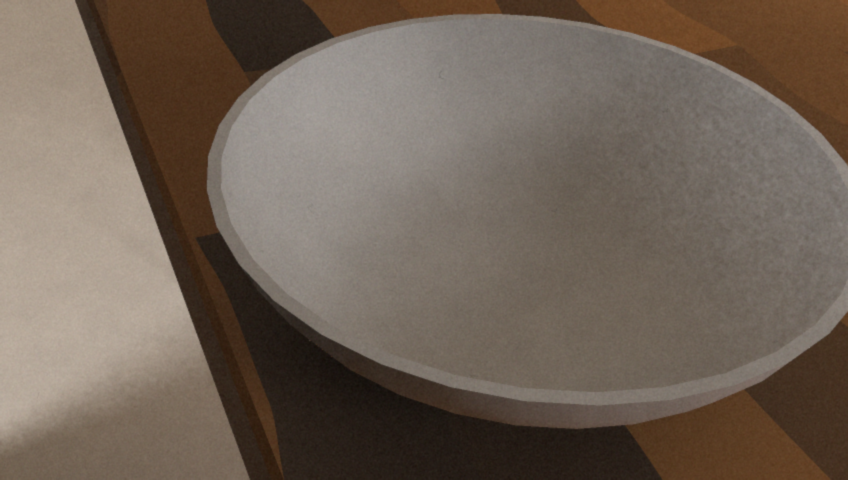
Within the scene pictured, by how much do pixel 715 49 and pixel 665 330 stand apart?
0.161 m

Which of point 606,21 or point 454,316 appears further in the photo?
point 606,21

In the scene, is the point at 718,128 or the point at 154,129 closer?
the point at 718,128

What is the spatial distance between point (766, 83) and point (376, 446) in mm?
209

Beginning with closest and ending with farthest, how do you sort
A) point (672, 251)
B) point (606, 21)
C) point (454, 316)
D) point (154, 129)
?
point (454, 316), point (672, 251), point (154, 129), point (606, 21)

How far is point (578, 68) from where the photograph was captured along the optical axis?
28.2cm

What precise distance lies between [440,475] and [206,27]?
0.685 ft

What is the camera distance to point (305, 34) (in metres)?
0.350

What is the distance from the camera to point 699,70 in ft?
0.875

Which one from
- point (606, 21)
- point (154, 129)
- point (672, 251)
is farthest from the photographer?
point (606, 21)

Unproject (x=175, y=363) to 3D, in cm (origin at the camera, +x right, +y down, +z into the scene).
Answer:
(-34.2, 17.0, 134.9)

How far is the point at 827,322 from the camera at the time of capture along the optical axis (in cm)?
18.7

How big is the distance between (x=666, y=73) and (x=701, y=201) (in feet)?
0.127

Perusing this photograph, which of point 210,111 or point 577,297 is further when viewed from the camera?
point 210,111

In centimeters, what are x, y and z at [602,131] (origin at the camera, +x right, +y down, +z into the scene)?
(5.1, -3.1, 27.9)

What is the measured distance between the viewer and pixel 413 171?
0.273m

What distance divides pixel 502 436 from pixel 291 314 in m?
0.058

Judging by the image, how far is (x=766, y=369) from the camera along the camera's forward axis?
0.177 metres

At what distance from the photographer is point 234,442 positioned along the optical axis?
49.19 inches

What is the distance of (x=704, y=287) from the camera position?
0.793 ft

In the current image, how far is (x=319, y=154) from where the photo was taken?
0.845 feet

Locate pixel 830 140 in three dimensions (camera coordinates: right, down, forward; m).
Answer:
(0.130, -0.032, 0.314)

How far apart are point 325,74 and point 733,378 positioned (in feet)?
0.452
